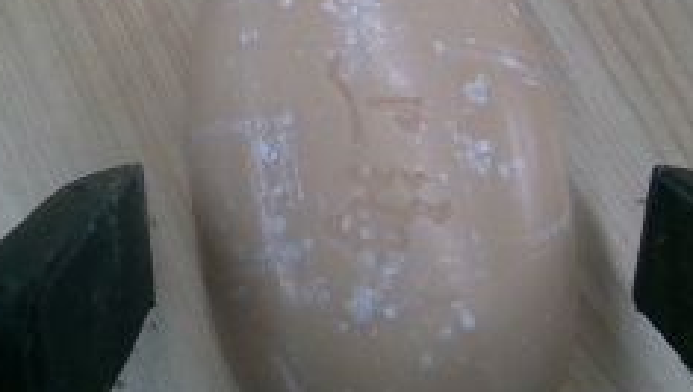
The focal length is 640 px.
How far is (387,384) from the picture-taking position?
3.43 inches

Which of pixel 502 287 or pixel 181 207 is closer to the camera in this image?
pixel 502 287

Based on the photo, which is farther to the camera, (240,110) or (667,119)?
(667,119)

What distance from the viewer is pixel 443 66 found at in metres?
0.092

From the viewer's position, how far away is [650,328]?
4.41 inches

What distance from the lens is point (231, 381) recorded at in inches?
4.44

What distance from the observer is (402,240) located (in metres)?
0.088

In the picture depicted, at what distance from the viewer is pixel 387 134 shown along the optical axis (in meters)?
0.090

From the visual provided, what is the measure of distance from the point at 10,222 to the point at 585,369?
10.7 cm

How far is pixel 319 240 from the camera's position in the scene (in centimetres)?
8.9

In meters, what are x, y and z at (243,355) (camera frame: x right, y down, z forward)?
(-0.015, 0.023, 0.093)

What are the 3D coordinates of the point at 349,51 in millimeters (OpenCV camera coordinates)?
(0, -21, 92)

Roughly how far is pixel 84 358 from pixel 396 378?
39 millimetres

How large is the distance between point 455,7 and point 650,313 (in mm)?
56

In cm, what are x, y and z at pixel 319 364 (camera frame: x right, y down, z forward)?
(-0.4, 2.3, 8.8)

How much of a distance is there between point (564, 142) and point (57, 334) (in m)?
0.090

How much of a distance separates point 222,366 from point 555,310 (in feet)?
0.188

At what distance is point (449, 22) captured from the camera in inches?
3.69

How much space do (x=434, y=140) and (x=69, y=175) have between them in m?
0.071

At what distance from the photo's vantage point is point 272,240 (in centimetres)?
9.0
